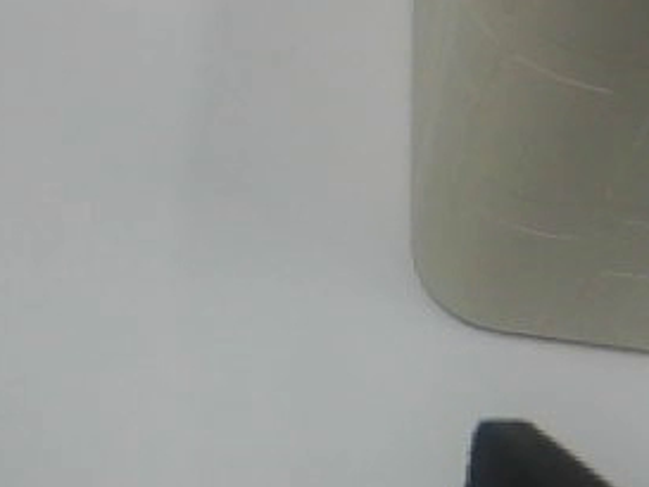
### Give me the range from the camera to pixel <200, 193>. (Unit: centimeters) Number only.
45.5

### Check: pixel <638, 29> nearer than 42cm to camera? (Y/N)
Y

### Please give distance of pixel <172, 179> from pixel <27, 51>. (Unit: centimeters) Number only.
9.3

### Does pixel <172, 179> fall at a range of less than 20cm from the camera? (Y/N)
N

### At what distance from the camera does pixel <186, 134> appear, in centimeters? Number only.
47.2

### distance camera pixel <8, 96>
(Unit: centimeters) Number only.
47.2

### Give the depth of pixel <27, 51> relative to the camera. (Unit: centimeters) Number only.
48.9

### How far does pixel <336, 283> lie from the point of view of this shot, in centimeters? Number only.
43.7

